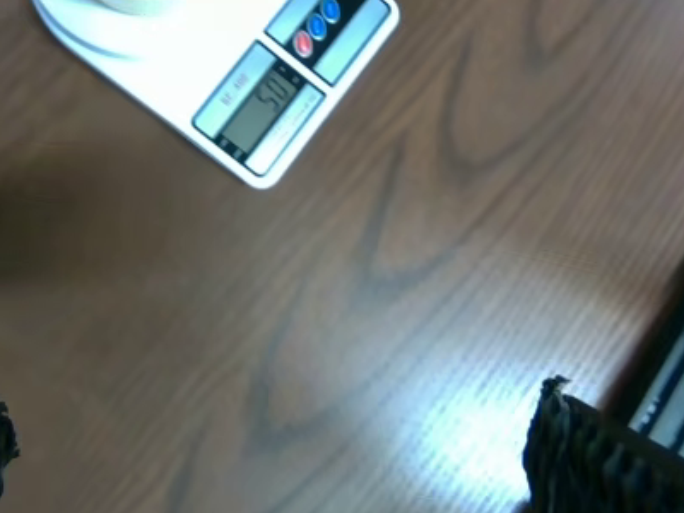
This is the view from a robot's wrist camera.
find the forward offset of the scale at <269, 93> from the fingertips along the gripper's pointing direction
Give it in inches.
10.8in ahead.
